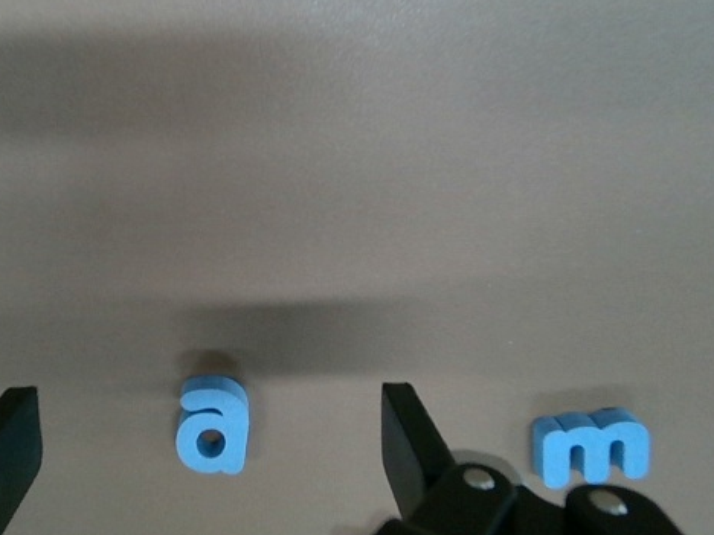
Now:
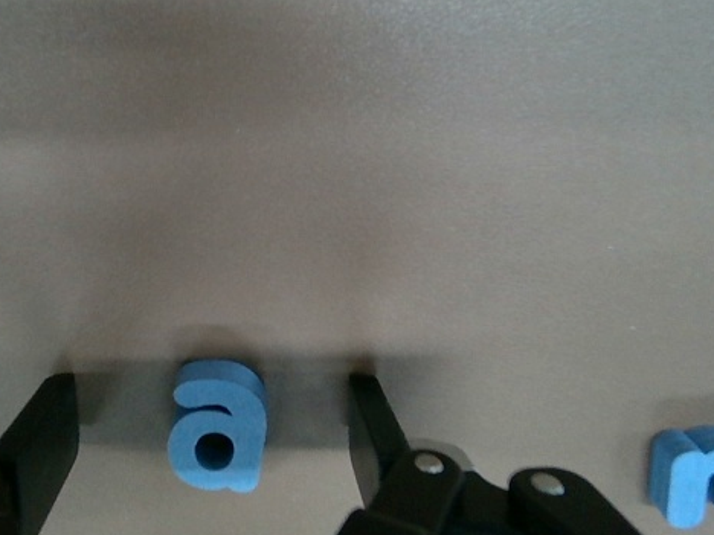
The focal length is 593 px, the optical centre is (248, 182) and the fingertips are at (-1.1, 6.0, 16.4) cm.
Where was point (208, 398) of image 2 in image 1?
[205, 403]
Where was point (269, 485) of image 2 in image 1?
[252, 468]
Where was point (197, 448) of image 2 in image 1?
[198, 442]
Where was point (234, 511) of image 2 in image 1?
[226, 488]
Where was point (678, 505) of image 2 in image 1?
[550, 471]
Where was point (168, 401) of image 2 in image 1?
[174, 405]
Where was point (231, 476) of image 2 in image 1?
[223, 461]
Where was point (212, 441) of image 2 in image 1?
[209, 435]
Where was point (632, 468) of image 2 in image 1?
[519, 446]
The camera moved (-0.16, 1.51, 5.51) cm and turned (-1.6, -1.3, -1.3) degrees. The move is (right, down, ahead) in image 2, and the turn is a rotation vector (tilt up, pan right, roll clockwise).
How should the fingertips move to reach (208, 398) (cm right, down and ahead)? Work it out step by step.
Match in image 1: (205, 403)
Lens distortion: small
Corrected for the turn = (205, 403) rotated by (1.6, 1.3, 1.3) degrees = (214, 383)
Parallax in y = 383 - 398 = -15 px
Pixels from centre = 383 - 182 = 201 px
Depth = (focal length · move down - pixels from centre · move ahead) / parallax = (593 · 1.51 - 201 · 5.51) / (-15) = (895.43 - 1107.51) / (-15) = -212.08 / (-15) = 14.1 cm
Right of the camera = (x - centre x) · depth / focal length = (208 - 248) · 14.1 / 593 = -1.0 cm
Down from the camera = (y - centre y) · depth / focal length = (398 - 182) · 14.1 / 593 = 5.1 cm
Offset = (right, down, depth) - fingertips = (-1.0, 5.1, 14.1) - (-1.1, 6.0, 16.4) = (0.1, -0.9, -2.3) cm
Would the fingertips close on that exact spot? yes
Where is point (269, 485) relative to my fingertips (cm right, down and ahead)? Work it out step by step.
Match in image 1: (252, 468)
Lens distortion: small
Corrected for the turn = (252, 468) rotated by (1.6, 1.3, 1.3) degrees = (259, 448)
Parallax in y = 448 - 485 = -37 px
Pixels from centre = 448 - 182 = 266 px
Depth = (focal length · move down - pixels from centre · move ahead) / parallax = (593 · 1.51 - 266 · 5.51) / (-37) = (895.43 - 1465.66) / (-37) = -570.23 / (-37) = 15.4 cm
Right of the camera = (x - centre x) · depth / focal length = (269 - 248) · 15.4 / 593 = 0.5 cm
Down from the camera = (y - centre y) · depth / focal length = (485 - 182) · 15.4 / 593 = 7.9 cm
Offset = (right, down, depth) - fingertips = (0.5, 7.9, 15.4) - (-1.1, 6.0, 16.4) = (1.6, 1.9, -1.0) cm
Would the fingertips close on that exact spot? no
